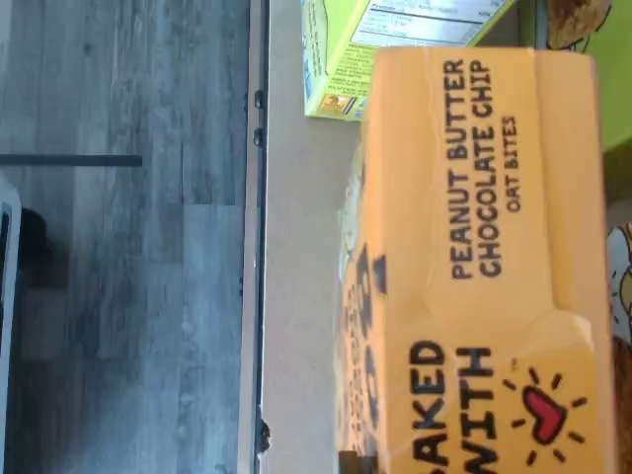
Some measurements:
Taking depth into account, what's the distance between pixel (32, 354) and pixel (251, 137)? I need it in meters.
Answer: 0.477 meters.
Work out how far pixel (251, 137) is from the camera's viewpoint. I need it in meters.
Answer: 0.960 meters.
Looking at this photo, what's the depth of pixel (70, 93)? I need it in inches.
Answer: 39.7 inches.
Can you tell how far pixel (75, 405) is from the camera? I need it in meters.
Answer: 0.916 meters.
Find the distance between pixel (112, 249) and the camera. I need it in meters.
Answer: 0.966 meters.
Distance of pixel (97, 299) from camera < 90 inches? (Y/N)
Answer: Y.
